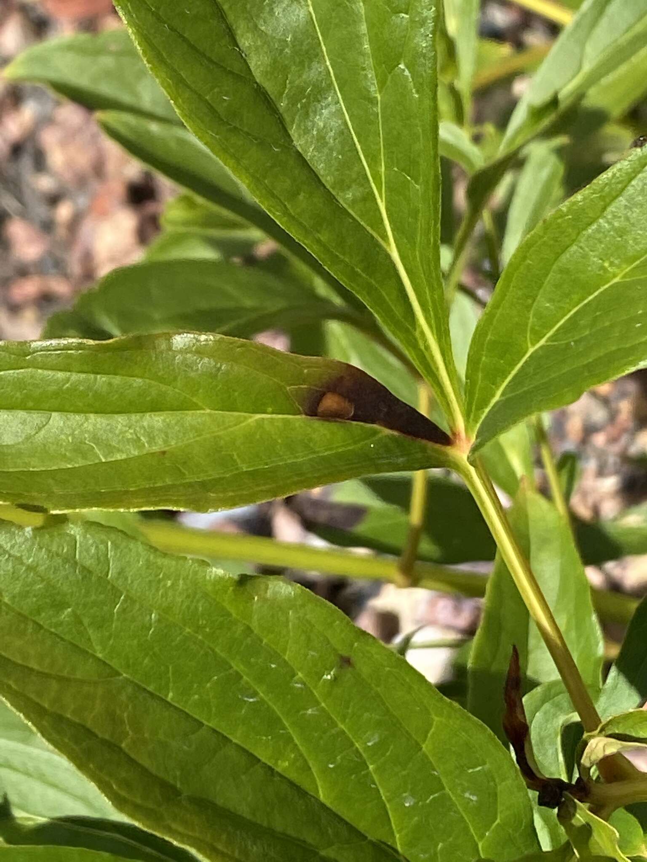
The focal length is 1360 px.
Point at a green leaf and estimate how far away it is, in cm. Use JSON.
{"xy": [190, 301], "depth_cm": 33.9}
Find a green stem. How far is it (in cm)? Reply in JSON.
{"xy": [303, 557], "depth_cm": 32.8}
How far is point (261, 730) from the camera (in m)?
0.230
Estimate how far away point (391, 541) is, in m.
0.375
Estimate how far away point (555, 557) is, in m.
0.291
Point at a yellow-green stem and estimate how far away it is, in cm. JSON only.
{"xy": [530, 592], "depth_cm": 25.2}
